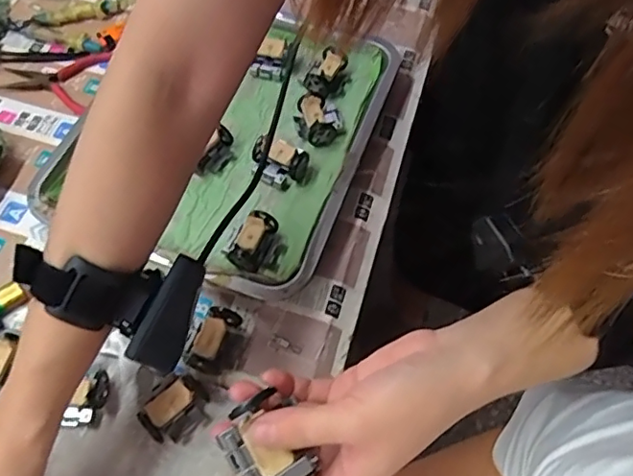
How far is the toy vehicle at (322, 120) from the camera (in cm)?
53.8
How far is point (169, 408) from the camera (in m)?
0.397
